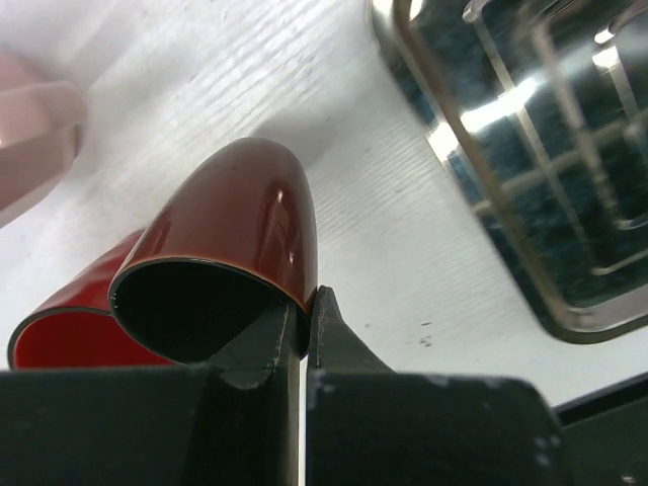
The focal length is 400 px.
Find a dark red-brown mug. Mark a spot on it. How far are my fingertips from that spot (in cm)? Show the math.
Where the fingertips would meet: at (308, 293), depth ≈ 14.9 cm
Dark red-brown mug: at (230, 247), depth ≈ 11.4 cm
Ahead = object depth - fingertip depth = 11.4 - 14.9 = -3.5 cm
Right of the fingertips ≈ -2.1 cm
Down from the fingertips ≈ -1.7 cm
Straight-line distance = √(ahead² + right² + down²) = √((-3.5)² + (-2.1)² + (-1.7)²) = 4.4 cm
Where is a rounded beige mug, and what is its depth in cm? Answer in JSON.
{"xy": [42, 111], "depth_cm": 12.8}
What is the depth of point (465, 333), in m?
0.266
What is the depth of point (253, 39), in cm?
19.0
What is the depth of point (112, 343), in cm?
23.8
